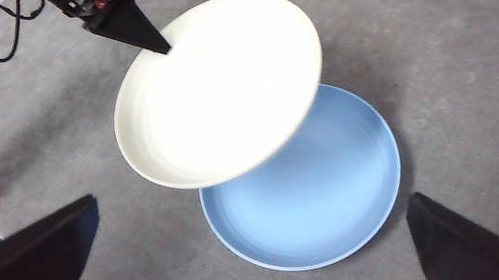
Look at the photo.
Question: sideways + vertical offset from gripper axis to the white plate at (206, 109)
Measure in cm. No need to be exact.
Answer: Go 4 cm to the left and 7 cm down.

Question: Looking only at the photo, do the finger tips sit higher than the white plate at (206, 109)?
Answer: No.

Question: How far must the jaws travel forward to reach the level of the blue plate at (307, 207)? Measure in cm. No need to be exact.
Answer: Something like 24 cm.

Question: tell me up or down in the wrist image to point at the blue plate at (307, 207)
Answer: Down, in its own frame.

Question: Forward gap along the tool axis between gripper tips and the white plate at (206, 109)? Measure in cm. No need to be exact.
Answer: About 25 cm.

